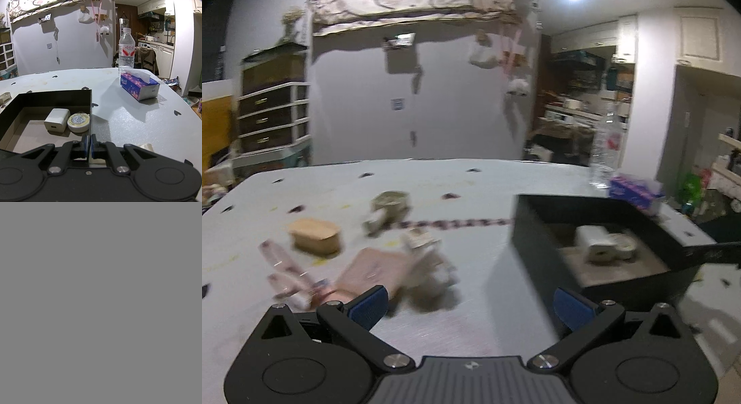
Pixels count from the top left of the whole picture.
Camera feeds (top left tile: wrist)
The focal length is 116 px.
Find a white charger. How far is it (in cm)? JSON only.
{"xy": [57, 119], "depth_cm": 23.6}
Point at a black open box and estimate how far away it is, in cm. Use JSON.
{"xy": [56, 99], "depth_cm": 27.1}
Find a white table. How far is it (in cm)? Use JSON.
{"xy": [134, 124], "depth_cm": 25.2}
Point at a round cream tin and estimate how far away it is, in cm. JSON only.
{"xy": [79, 122], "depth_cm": 23.9}
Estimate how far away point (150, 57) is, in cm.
96.3
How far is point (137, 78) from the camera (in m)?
0.339
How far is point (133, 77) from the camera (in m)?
0.345
